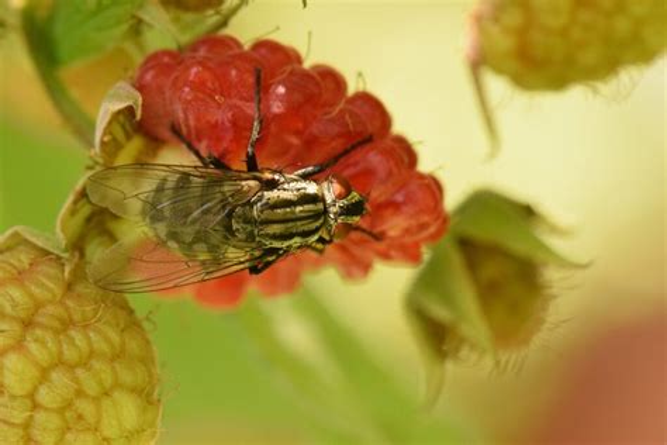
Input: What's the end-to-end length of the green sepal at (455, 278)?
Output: 1.2 centimetres
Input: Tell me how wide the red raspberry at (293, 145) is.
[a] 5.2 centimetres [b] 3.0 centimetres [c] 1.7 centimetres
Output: c
